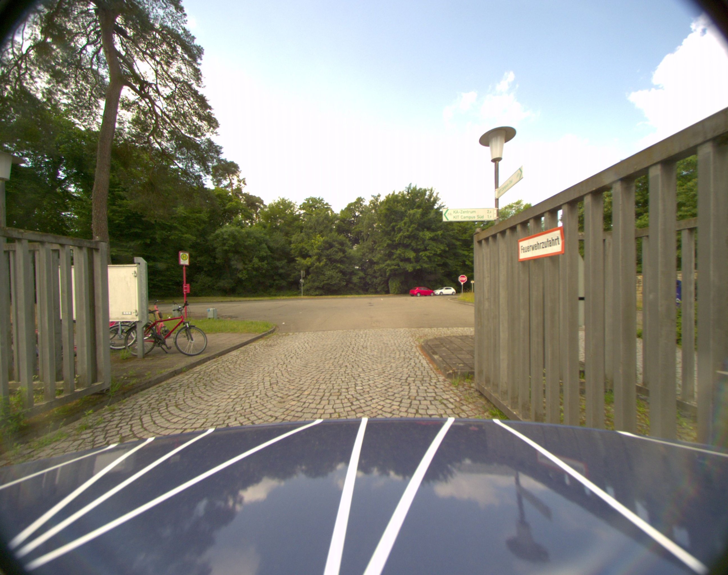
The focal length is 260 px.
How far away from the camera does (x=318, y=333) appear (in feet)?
32.1

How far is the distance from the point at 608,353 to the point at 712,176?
39.2 inches

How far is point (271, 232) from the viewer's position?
1914 inches

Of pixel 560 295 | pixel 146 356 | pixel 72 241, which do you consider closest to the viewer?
pixel 560 295

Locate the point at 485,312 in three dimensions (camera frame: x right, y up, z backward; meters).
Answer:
(1.49, -0.27, -3.18)

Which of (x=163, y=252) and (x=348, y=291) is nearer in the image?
(x=163, y=252)

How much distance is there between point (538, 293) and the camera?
2.20 meters

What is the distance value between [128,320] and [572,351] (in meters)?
7.51

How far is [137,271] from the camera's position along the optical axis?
5472 millimetres

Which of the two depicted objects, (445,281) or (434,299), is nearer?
(434,299)

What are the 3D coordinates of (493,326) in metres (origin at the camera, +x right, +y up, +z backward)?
(1.49, -0.42, -2.98)

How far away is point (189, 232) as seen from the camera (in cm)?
3393

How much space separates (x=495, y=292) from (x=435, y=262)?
1647 inches

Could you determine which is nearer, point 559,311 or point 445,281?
point 559,311

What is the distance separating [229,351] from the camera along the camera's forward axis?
6.86 m

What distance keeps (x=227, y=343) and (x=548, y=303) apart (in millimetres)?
8365

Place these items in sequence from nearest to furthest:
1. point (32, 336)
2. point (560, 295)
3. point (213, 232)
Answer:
point (560, 295) < point (32, 336) < point (213, 232)

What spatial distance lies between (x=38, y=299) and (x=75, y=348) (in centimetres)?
87

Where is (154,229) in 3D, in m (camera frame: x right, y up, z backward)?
(-24.57, 7.03, -29.71)

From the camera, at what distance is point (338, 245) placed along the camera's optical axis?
144 ft

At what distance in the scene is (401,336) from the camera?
8.75 m

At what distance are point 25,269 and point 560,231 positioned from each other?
6.40 m

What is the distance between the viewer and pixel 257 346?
8.10 m
